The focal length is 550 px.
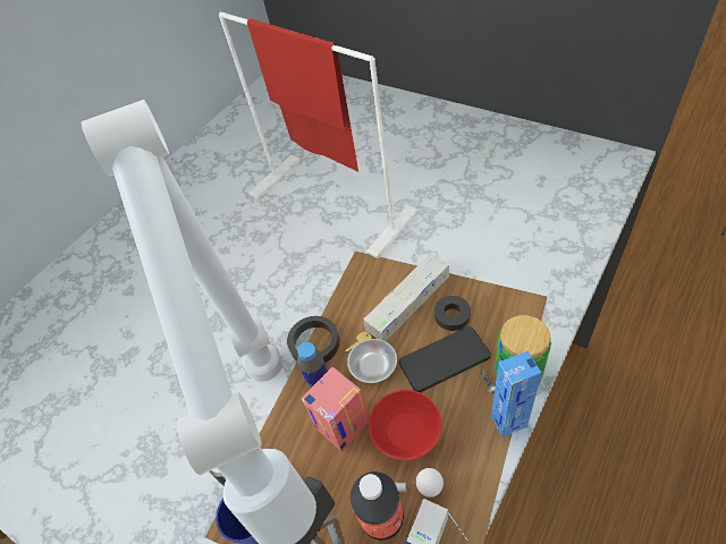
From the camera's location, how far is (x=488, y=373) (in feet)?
3.270

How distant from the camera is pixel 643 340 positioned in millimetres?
1982

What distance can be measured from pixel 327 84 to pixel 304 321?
0.448 m

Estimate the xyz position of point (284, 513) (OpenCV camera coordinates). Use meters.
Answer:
(-0.076, 0.232, 0.530)

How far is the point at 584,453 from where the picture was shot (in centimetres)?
176.7

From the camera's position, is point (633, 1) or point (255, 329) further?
point (633, 1)

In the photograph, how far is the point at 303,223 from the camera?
1.288 meters

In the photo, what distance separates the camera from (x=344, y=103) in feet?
3.401

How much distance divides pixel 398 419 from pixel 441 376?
0.111 m

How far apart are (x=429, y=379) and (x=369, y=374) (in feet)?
0.364

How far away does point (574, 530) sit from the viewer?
5.364 ft

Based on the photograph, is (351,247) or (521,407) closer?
(521,407)

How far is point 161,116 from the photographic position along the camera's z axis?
4.717 ft

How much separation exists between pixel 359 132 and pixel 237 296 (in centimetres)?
78.3

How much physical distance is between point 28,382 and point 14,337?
0.137m

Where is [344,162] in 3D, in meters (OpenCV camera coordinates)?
(-0.040, -0.233, 1.176)

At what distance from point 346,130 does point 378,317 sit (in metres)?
0.373

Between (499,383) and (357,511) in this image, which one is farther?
(499,383)

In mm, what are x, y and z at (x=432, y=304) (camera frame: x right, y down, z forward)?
(139, 64, 1104)

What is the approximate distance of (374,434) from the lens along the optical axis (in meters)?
0.927

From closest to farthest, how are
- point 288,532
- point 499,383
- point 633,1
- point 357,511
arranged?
point 288,532
point 357,511
point 499,383
point 633,1

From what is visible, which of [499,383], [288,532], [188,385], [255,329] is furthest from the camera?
[255,329]

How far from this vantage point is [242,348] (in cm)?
95.5
